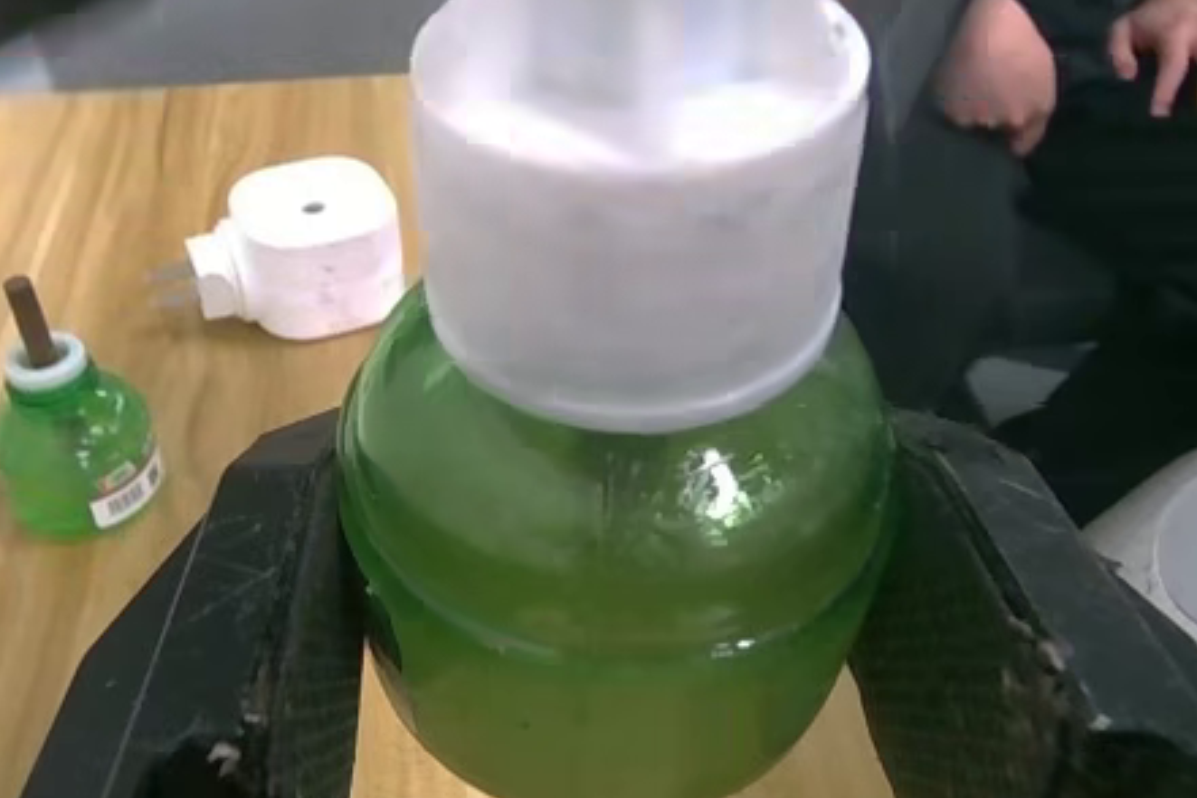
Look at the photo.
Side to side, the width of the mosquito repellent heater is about 7.1 cm.
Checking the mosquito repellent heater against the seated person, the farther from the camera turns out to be the seated person.
